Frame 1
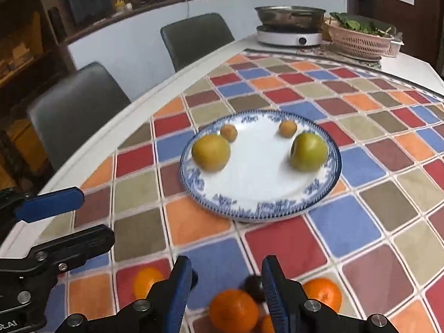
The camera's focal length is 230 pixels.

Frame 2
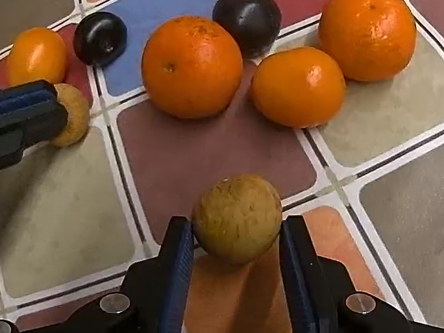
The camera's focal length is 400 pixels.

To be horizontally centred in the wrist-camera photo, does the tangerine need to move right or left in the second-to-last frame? Right.
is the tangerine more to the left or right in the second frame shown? Right.
